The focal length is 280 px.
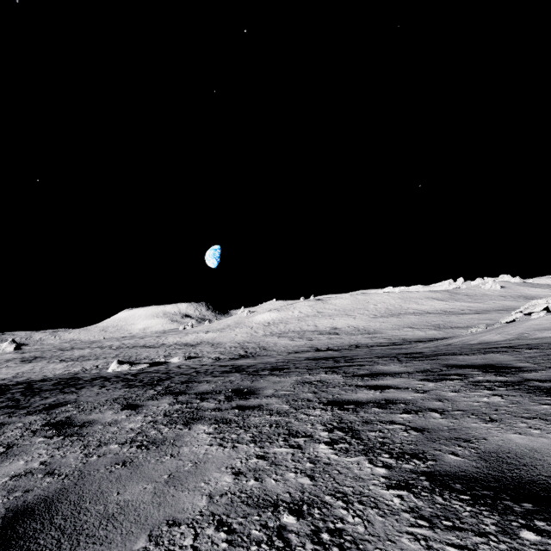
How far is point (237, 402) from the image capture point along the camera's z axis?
4246 millimetres

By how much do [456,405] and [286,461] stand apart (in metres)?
1.97

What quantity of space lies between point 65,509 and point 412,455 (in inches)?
85.8

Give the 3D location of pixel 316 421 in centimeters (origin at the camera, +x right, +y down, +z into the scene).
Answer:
(42, 149, 282)

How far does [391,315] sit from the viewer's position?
189 ft

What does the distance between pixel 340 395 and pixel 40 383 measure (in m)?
20.2

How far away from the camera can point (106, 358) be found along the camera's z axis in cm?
4547

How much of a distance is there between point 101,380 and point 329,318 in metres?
54.7

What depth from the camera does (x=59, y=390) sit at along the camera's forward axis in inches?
373

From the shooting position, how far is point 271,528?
4.15 ft

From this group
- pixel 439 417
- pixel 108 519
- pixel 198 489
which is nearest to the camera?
pixel 108 519

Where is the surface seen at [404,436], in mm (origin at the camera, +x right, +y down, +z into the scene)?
(1007, 1263, 2156)

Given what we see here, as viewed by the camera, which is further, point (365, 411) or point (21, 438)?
point (21, 438)

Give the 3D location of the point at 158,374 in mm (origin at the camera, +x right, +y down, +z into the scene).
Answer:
(-5515, 4701, 13023)

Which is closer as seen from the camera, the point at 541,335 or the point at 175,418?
the point at 175,418

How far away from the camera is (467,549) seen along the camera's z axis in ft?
3.36

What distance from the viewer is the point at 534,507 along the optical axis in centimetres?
121

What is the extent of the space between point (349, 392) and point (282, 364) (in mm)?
7523

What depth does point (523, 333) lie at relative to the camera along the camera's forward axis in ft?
27.7

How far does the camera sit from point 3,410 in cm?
598

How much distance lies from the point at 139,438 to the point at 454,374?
4.45 m

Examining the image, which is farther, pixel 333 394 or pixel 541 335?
pixel 541 335

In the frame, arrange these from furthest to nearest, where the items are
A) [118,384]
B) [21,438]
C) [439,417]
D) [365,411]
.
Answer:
[118,384], [21,438], [365,411], [439,417]
